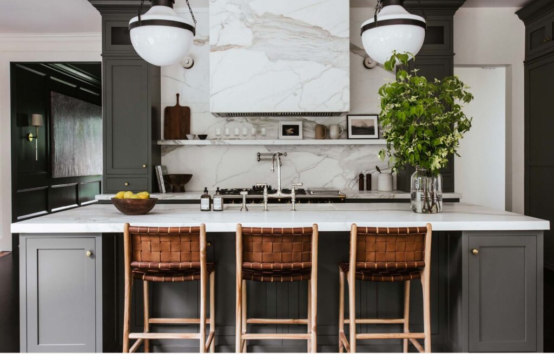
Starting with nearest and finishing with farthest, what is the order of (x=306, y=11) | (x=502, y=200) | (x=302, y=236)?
(x=302, y=236) < (x=306, y=11) < (x=502, y=200)

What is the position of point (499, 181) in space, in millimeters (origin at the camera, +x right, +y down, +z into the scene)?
(3586, 79, 6176)

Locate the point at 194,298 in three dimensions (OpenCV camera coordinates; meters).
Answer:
(-0.52, 0.76, 2.40)

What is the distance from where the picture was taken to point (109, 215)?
235 cm

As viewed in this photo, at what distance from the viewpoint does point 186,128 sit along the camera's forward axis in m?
4.64

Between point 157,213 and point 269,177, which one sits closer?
point 157,213

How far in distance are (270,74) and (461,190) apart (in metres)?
4.03

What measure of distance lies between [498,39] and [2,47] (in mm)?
6496

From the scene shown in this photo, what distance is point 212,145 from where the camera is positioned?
184 inches

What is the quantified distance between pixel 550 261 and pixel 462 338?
290 cm

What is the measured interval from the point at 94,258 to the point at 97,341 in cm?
46

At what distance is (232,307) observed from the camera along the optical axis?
2416 mm

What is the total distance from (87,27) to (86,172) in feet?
11.5

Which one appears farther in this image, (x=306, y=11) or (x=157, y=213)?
(x=306, y=11)

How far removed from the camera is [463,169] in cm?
624

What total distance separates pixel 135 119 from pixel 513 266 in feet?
12.3

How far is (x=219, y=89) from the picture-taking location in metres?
4.12

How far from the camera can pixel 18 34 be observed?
5.15m

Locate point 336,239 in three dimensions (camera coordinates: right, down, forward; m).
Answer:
(0.37, 0.39, 2.39)

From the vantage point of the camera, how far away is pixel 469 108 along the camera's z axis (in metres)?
6.16

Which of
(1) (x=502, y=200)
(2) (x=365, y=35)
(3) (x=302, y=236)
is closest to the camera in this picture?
(3) (x=302, y=236)

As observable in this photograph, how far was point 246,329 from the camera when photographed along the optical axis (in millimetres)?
2410

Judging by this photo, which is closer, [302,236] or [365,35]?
[302,236]
